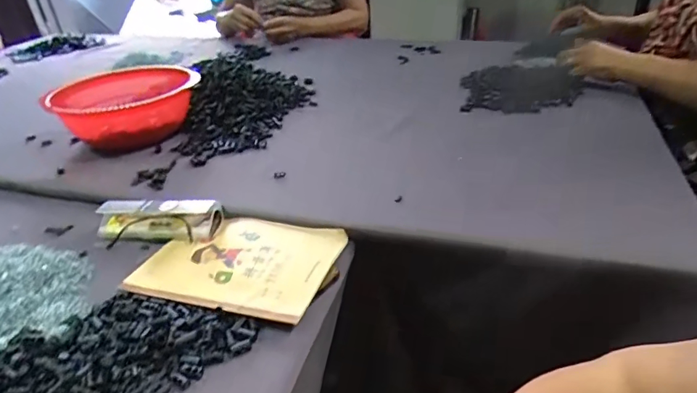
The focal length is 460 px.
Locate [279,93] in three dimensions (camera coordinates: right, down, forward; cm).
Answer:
(-13.4, -19.9, 89.7)

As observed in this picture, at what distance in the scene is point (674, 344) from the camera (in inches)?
12.69

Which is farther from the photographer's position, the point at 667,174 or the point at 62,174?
the point at 667,174

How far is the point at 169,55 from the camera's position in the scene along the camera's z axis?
136.8 centimetres

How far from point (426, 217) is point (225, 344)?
22.64 inches

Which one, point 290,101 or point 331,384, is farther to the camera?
point 290,101

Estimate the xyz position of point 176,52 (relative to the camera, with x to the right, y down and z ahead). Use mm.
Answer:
(-502, -419, 1351)

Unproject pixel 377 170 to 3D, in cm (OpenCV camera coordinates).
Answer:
(5.4, -4.8, 84.8)

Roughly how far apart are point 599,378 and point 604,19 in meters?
0.955

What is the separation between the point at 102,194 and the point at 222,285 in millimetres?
321

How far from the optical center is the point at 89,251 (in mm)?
571

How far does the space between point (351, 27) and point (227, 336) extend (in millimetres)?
1404

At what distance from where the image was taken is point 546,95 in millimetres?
891

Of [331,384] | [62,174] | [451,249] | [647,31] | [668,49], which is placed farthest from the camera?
[647,31]

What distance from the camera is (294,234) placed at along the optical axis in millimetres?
552

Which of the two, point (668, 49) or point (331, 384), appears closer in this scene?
point (331, 384)

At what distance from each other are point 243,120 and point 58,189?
0.974 ft

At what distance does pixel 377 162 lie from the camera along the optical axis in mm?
840

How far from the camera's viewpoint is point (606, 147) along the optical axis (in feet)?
2.812

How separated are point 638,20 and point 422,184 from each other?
671 mm

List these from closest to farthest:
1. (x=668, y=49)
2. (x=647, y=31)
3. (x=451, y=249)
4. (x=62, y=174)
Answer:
(x=451, y=249) < (x=62, y=174) < (x=668, y=49) < (x=647, y=31)

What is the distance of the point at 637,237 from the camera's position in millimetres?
966

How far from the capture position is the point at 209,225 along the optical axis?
57.3 centimetres
